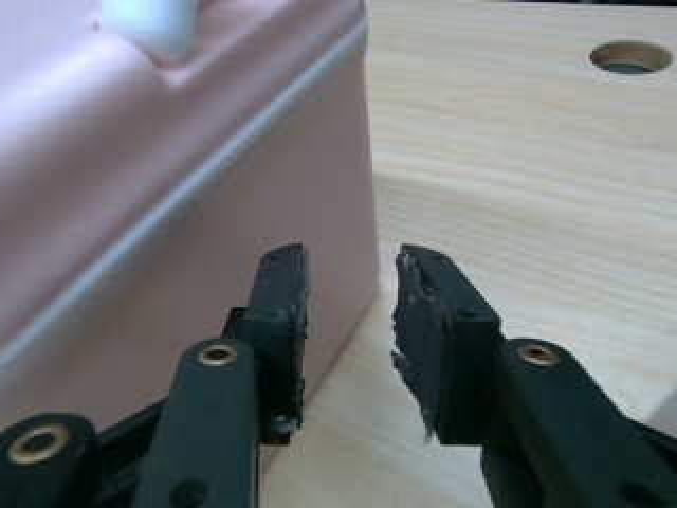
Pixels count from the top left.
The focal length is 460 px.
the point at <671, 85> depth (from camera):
30.4 cm
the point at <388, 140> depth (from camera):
30.6 cm
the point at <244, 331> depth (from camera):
7.4 cm
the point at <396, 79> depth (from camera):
35.7 cm
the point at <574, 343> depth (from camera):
19.7 cm
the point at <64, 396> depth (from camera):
7.9 cm
